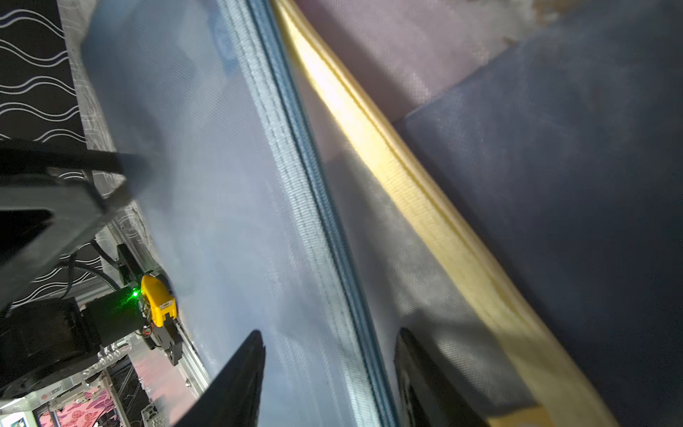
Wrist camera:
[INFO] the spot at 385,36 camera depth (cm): 7.0
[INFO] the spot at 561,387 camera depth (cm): 6.9
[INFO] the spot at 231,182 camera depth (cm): 11.0
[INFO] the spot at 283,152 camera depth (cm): 9.0
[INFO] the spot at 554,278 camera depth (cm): 6.5
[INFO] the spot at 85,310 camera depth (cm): 30.9
